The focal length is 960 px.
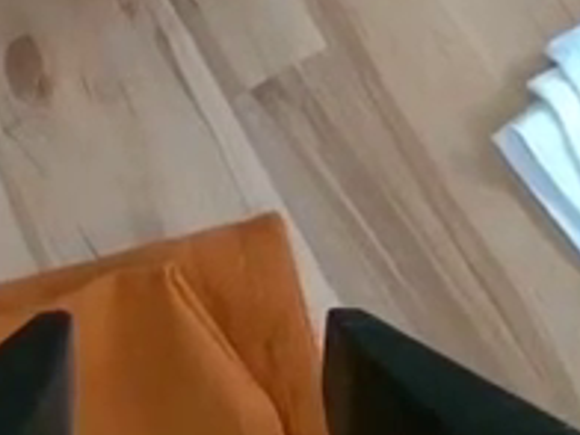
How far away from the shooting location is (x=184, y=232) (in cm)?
35.9

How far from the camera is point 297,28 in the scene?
377 mm

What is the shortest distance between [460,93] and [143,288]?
134mm

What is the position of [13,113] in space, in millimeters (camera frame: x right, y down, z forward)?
(-114, -43, 382)

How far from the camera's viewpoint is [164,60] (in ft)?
1.249

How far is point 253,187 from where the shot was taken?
361 millimetres

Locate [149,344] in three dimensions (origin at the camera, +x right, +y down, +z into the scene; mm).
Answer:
(-50, 44, 334)

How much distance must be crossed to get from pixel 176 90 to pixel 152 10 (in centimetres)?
3.8

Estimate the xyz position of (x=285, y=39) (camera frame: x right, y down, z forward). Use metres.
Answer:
(-0.003, -0.069, 0.377)

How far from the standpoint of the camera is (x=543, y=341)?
33.4 centimetres

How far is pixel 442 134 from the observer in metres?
0.358

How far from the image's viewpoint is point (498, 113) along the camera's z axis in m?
0.358

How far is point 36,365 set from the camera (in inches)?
3.42

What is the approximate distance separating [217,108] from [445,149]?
0.086m

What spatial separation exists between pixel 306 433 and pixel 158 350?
5.7 cm

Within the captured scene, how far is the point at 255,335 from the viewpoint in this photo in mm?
338
